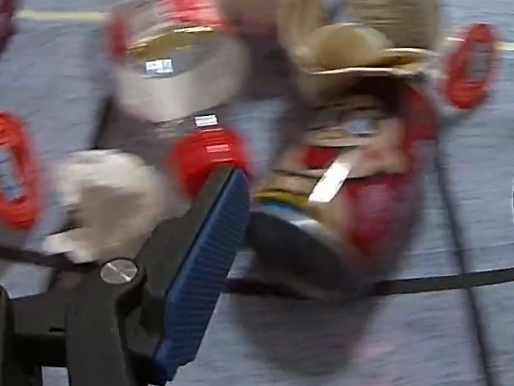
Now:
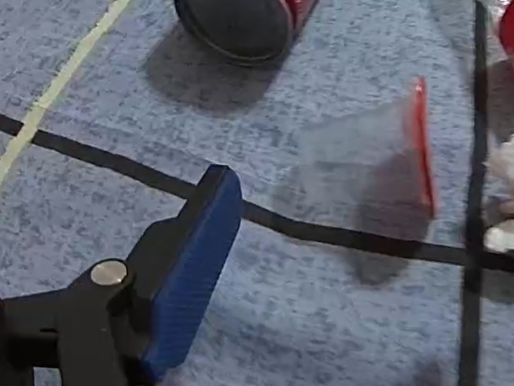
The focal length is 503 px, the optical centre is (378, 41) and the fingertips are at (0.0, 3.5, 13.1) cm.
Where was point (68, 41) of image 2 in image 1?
out of view
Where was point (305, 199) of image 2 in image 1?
out of view
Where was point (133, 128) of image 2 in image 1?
out of view
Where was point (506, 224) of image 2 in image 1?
[68, 232]
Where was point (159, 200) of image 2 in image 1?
out of view
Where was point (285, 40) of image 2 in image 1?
out of view
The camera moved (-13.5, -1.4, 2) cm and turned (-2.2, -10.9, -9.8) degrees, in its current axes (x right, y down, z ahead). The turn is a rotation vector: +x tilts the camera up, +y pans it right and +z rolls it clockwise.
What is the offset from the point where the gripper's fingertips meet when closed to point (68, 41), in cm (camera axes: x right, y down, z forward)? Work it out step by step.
Match in image 1: out of view, so can't triangulate
Depth by eye ≈ 18.6 cm
Right of the camera ≈ -13.3 cm
Down from the camera ≈ 0.0 cm
From the fingertips = (right, down, depth) - fingertips = (-13.3, 0.0, 18.6) - (0.0, 3.5, 13.1) = (-13.3, -3.5, 5.5) cm
If I closed now, would that point be between the fingertips? no
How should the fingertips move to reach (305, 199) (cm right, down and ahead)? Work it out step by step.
Match in image 1: out of view, so can't triangulate
Depth by eye ≈ 16.2 cm
Right of the camera ≈ -2.5 cm
Down from the camera ≈ 5.3 cm
From the fingertips = (right, down, depth) - fingertips = (-2.5, 5.3, 16.2) - (0.0, 3.5, 13.1) = (-2.5, 1.8, 3.1) cm
If I closed now, would that point be between the fingertips? no
